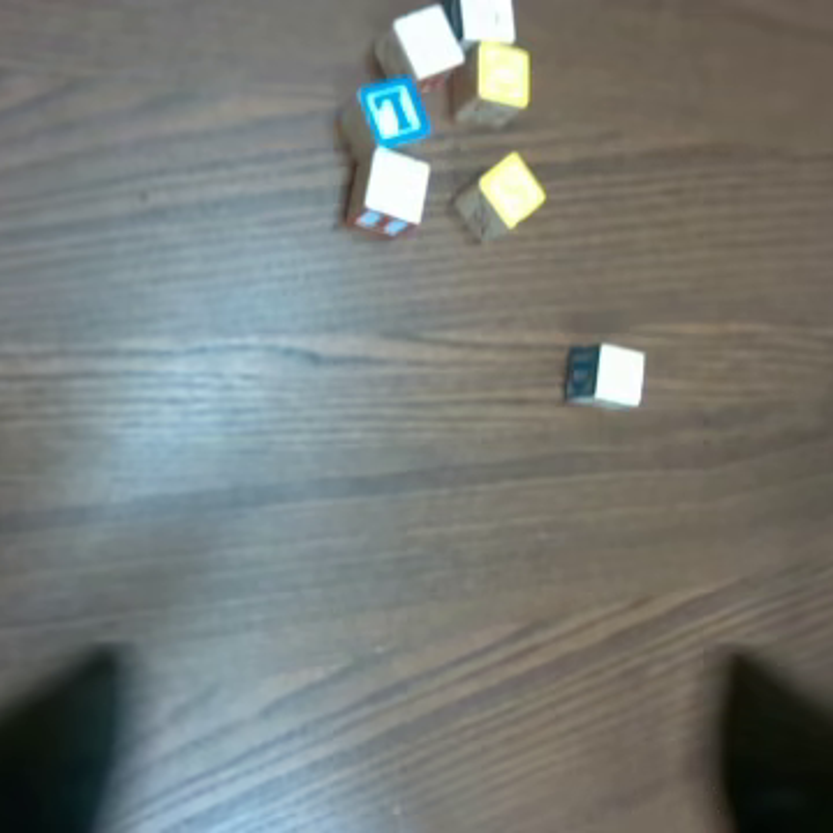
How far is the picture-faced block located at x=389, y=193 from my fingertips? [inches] about 11.9 inches
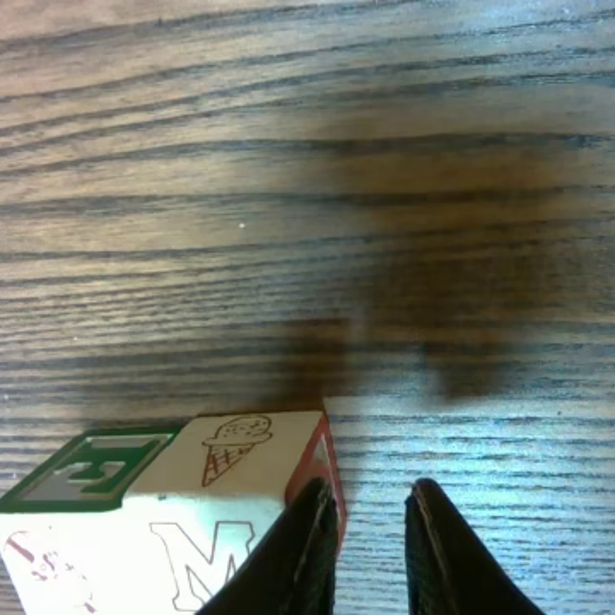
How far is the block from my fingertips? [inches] about 1.7 inches
